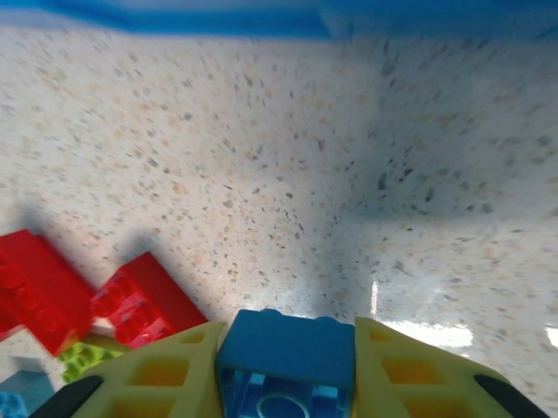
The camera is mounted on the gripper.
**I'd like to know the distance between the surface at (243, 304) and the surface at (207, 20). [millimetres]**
117 millimetres.

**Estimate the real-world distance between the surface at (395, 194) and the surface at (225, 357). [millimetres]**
78 millimetres.

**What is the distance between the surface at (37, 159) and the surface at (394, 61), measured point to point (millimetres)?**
178 millimetres.

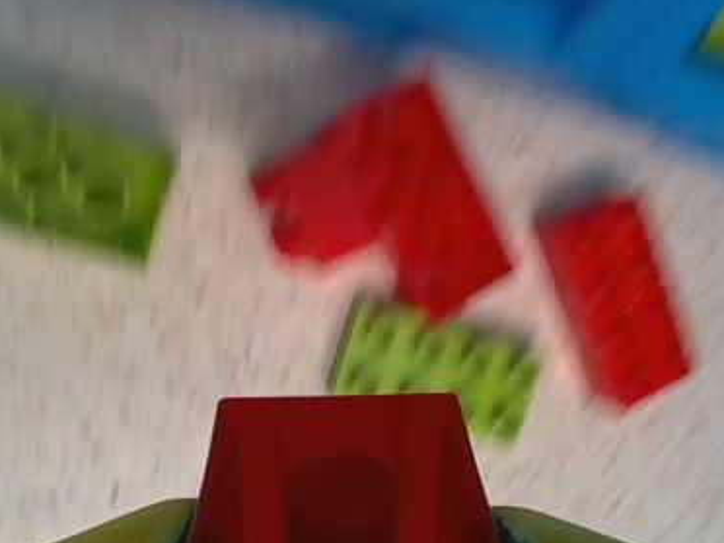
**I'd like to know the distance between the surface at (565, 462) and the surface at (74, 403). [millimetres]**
159 millimetres.

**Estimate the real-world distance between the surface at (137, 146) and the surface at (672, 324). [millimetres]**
170 millimetres.

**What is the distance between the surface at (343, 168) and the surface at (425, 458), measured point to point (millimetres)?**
115 millimetres.

